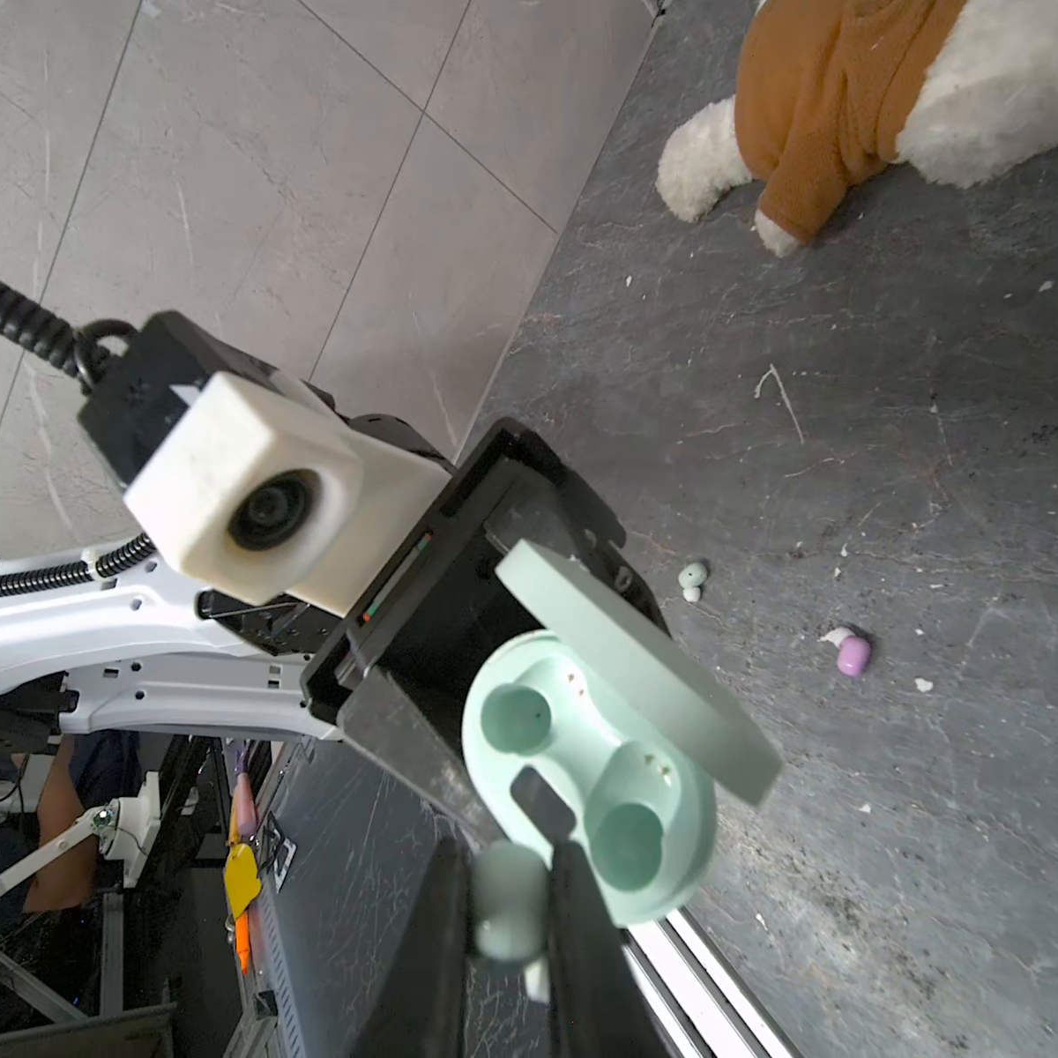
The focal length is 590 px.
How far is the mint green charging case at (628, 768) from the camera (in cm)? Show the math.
Actual size: about 5.6 cm
Opposite edges: (489, 657), (714, 837)
Apparent size = sqrt((714 - 489)^2 + (837 - 657)^2) = 288 px
Distance from the camera = focal length * actual size / apparent size = 590 * 5.6 / 288 = 11.5 cm
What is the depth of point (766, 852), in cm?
36.2
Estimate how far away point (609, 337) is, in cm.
59.1
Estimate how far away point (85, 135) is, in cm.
52.5
